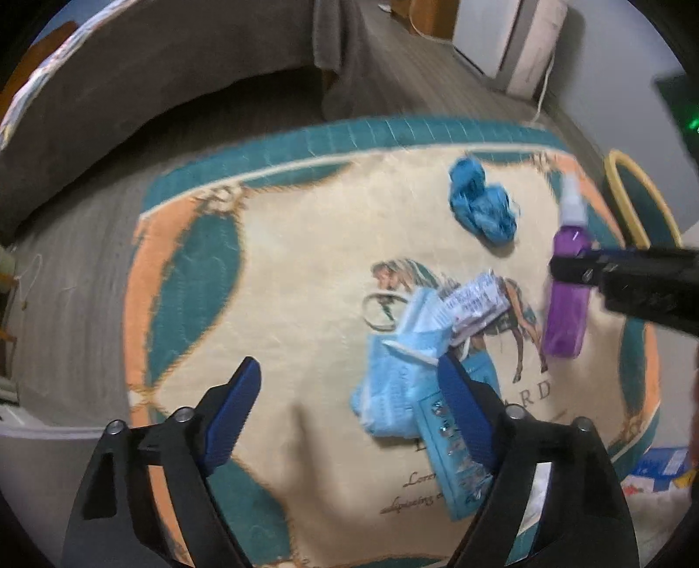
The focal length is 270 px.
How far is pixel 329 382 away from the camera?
0.157 meters

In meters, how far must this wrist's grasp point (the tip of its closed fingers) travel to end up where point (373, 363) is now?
0.012

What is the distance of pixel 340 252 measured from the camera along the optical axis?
186 mm

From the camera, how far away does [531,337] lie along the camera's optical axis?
0.164 meters

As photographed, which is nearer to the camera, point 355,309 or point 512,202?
point 355,309

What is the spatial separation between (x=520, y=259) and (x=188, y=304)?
25.8 centimetres

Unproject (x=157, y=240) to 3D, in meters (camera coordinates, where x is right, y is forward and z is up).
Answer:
(-0.163, 0.183, 0.041)

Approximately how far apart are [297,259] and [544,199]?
0.777 feet

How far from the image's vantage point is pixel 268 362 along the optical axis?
160 mm

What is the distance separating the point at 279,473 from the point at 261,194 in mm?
200

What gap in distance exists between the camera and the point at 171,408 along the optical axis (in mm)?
143

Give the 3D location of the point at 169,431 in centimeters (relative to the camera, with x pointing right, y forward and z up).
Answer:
(-5.4, 5.9, -4.3)

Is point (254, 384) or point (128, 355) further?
point (128, 355)

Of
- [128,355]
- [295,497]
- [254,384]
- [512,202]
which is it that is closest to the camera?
[254,384]

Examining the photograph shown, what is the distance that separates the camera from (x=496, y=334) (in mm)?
166

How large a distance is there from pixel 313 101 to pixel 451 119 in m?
0.553

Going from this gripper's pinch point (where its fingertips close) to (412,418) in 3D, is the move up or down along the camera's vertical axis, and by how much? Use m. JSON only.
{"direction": "down", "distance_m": 0.031}

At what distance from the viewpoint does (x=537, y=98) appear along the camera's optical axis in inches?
26.45

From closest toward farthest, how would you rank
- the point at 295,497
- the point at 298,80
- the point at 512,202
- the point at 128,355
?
the point at 295,497
the point at 128,355
the point at 512,202
the point at 298,80

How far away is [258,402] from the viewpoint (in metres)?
0.151

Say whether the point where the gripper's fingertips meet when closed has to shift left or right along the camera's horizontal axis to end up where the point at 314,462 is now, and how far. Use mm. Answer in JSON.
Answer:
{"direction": "left", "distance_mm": 21}

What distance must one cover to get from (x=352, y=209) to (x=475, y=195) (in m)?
0.094

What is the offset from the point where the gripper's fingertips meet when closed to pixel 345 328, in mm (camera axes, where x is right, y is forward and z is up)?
(-2, 38, 10)

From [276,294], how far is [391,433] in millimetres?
113

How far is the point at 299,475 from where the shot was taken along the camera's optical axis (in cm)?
13.5

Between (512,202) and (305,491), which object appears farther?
(512,202)

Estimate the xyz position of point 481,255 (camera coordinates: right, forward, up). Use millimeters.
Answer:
(99, 186, 25)
